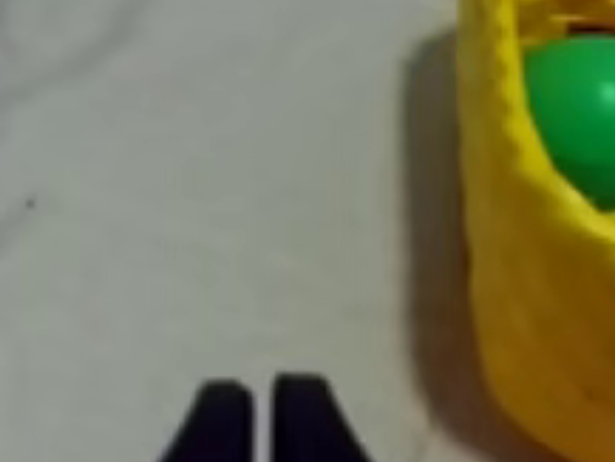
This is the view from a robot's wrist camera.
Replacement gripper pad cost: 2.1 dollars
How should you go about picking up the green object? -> Reach in from above and grip its smooth, round sides gently so it doesn't slip.
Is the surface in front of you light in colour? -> Yes, it's pale grey.
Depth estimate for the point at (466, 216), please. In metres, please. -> 0.348 metres
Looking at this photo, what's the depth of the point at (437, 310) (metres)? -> 0.355 metres
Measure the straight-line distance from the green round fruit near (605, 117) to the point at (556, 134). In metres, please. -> 0.017 metres
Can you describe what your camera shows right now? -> A yellow container with a shiny green round object inside sits at the right on a pale, faintly marked surface, with the two dark tips of my gripper at the bottom.
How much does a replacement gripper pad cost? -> 2.1 dollars
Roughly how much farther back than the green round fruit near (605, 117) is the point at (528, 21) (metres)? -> 0.061 metres
